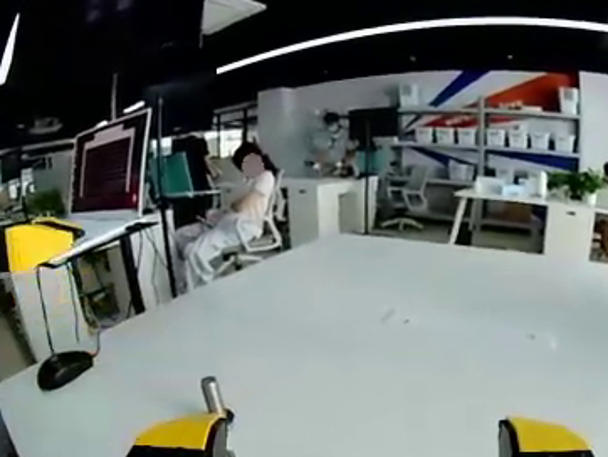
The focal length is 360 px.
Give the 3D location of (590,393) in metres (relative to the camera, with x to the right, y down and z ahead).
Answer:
(0.352, 0.199, 0.301)

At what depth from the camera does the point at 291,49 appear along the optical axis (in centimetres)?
453.0

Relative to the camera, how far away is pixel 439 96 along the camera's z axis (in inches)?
206.80

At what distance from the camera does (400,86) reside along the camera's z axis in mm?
5584

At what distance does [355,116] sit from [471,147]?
74.96 inches

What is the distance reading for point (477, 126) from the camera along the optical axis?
4734mm

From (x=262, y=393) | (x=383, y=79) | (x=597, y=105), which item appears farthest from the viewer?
(x=383, y=79)

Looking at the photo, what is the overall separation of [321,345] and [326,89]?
6.54 meters

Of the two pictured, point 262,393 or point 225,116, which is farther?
point 225,116

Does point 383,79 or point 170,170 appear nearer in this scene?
point 170,170

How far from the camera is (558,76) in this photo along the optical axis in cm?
392.4

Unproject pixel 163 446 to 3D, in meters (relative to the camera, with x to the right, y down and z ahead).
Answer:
(-0.041, 0.058, 0.079)

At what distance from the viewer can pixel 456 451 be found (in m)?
0.27

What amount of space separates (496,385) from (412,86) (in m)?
5.91

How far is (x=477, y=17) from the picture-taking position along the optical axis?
2929 mm

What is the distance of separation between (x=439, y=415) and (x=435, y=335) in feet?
0.64

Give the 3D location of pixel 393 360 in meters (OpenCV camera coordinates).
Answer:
(0.121, 0.180, 0.453)

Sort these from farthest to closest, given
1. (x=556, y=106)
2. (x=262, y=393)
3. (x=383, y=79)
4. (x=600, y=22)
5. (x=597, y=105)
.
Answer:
(x=383, y=79)
(x=556, y=106)
(x=597, y=105)
(x=600, y=22)
(x=262, y=393)

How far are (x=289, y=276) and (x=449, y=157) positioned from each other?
5.03m

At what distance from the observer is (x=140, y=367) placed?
0.47 meters

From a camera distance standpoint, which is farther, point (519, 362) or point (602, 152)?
point (602, 152)

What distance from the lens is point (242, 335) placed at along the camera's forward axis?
22.04 inches

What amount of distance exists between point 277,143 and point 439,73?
125.75 inches
